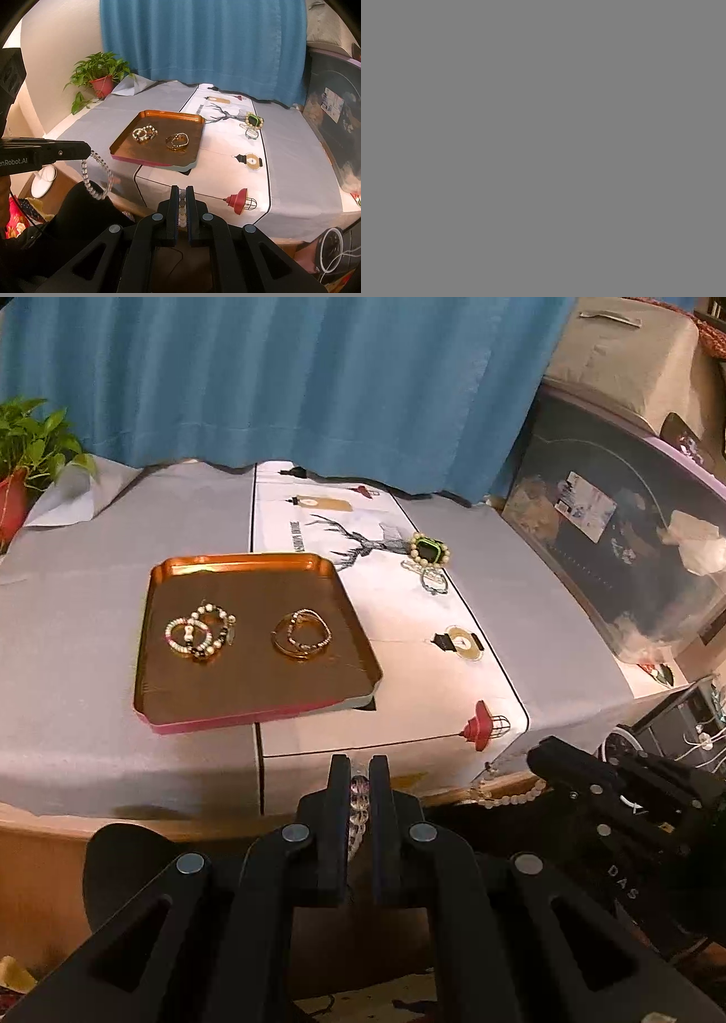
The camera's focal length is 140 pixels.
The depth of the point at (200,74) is seventy-two centimetres.
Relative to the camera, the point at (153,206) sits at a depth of thirty-nine centimetres.
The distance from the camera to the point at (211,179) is thirty-one centimetres.
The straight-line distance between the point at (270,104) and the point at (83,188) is ninety-two centimetres.
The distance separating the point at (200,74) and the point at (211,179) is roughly sixty-six centimetres.
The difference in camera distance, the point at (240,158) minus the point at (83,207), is nine centimetres.
